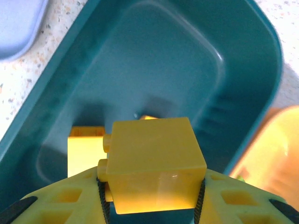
The yellow brick near (152, 161) or the lavender tray near (18, 23): which one is nearer the camera?
yellow brick
